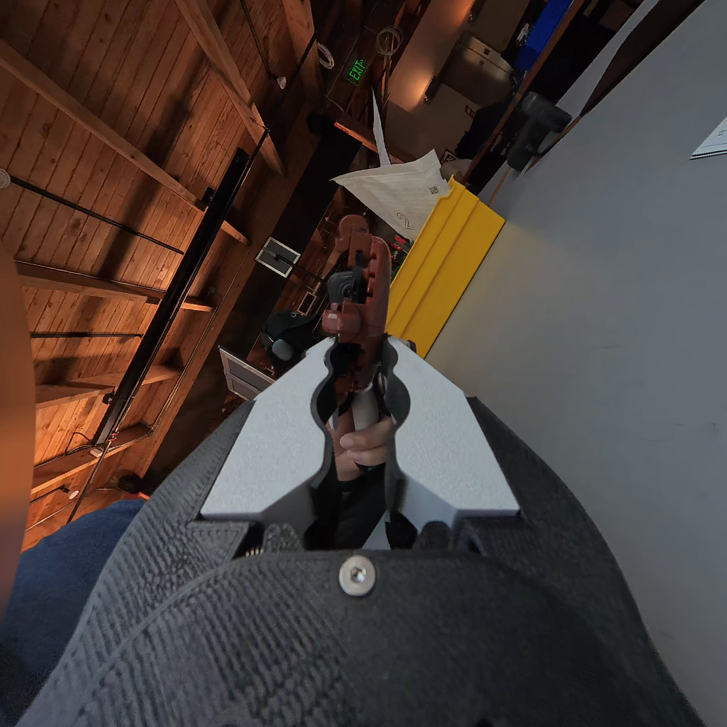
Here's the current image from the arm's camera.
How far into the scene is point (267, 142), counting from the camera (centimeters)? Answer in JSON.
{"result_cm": 407.4}
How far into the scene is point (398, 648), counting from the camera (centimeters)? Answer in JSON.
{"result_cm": 4.3}
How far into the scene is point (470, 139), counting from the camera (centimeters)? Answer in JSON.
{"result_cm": 222.9}
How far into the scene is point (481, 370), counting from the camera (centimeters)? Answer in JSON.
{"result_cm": 26.1}
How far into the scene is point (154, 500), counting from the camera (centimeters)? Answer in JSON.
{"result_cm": 6.6}
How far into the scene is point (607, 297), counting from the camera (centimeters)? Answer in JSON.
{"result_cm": 16.1}
